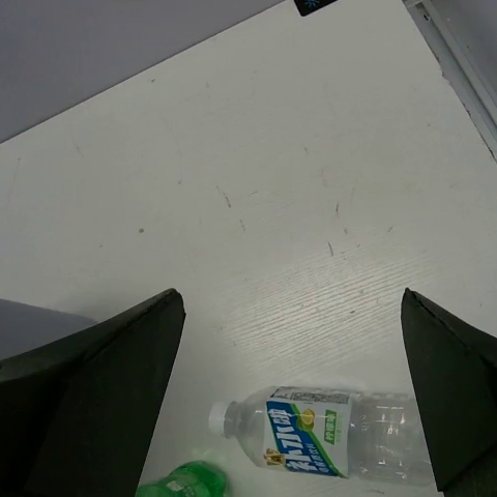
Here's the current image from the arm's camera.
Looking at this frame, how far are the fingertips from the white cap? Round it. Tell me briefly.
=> About 26 centimeters.
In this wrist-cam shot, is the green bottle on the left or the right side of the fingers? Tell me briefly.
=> Left!
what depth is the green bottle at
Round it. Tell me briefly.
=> The depth is 35 centimeters.
